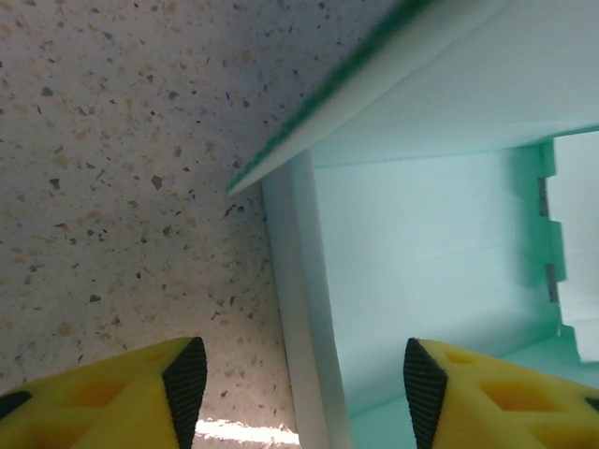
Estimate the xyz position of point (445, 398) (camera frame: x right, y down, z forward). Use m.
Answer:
(0.028, 0.034, 0.069)

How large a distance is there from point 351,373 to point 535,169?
137 millimetres

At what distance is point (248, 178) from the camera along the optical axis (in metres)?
0.13

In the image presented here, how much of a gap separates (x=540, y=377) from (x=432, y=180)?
4.06 inches

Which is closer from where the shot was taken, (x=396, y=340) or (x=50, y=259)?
(x=50, y=259)

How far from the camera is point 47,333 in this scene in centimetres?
10.4

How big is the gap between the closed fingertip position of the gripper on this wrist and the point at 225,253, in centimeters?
4.8

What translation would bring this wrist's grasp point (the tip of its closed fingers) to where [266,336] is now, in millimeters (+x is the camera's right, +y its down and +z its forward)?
(-13, 6, 37)

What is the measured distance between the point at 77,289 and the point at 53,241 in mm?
15

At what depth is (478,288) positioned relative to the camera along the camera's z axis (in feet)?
0.55

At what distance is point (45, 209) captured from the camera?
0.342 ft

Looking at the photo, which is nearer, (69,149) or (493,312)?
(69,149)

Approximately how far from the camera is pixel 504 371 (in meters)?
0.07

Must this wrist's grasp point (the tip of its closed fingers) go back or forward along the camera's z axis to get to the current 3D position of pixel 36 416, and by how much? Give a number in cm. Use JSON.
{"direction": "back", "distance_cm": 3.7}

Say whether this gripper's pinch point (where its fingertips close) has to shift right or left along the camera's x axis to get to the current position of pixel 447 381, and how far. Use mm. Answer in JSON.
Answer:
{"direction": "right", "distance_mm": 27}

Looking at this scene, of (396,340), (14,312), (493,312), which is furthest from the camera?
(493,312)

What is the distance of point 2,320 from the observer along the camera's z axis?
10.0 centimetres

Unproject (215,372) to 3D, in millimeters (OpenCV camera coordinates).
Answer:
(-28, 50, 123)

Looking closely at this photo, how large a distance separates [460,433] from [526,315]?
14.5 cm

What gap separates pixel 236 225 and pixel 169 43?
6.3 centimetres

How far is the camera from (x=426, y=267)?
0.516 ft

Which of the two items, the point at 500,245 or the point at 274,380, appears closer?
the point at 274,380

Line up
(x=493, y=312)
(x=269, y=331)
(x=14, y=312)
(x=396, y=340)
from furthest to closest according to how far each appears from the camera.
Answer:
(x=493, y=312) → (x=396, y=340) → (x=269, y=331) → (x=14, y=312)

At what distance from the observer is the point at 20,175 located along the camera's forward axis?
10.2 centimetres

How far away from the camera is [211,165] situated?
0.12 m

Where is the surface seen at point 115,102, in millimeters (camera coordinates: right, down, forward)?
(-57, -38, 112)
